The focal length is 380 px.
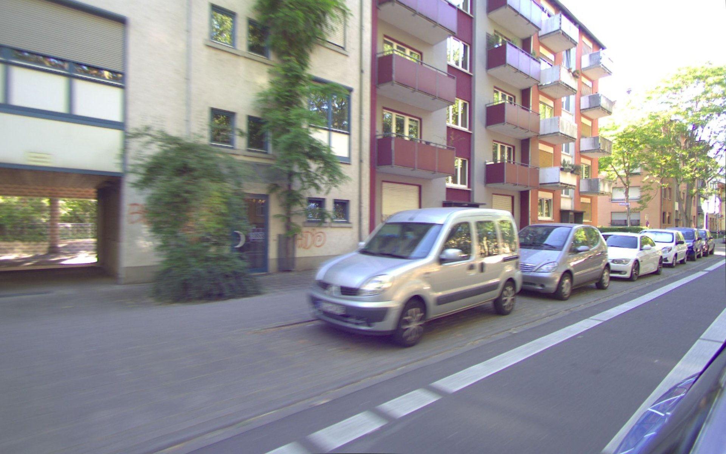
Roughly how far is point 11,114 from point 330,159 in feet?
21.5

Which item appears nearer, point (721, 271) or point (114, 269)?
point (114, 269)

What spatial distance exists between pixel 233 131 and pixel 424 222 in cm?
508

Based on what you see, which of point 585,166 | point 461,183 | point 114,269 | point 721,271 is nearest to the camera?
point 114,269

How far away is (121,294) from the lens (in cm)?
717

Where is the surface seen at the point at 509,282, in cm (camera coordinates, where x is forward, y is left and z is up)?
(641, -259, -99)

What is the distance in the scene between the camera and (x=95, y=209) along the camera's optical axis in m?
11.7

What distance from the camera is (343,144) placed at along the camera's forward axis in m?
12.5

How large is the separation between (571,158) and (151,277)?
2624cm

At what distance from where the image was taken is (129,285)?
8311mm

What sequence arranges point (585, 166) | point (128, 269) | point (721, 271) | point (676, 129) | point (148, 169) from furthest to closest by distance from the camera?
point (676, 129)
point (585, 166)
point (721, 271)
point (128, 269)
point (148, 169)

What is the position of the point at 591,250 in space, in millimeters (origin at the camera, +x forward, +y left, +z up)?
(8646, -5376, -613)

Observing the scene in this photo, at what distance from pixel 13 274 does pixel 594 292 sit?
47.4ft

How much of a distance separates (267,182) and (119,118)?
3.75m

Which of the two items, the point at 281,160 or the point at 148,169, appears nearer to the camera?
the point at 148,169

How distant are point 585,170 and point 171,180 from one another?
2804 centimetres

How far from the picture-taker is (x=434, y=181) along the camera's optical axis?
1628 cm

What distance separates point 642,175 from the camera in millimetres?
43228

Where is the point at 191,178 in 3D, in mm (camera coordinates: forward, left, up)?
(7294, 3242, 828)

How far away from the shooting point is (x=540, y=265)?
7.96 m

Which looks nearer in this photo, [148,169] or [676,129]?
[148,169]

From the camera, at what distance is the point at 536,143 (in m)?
20.6

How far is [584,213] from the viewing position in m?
24.9
